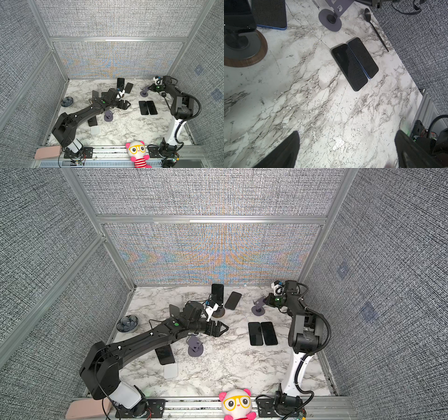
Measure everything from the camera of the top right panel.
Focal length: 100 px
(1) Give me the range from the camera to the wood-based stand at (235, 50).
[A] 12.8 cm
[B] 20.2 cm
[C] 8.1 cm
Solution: [B]
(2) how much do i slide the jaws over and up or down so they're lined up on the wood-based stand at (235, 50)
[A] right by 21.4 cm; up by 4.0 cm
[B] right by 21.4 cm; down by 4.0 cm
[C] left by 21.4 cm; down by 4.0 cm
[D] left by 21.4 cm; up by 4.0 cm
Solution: [D]
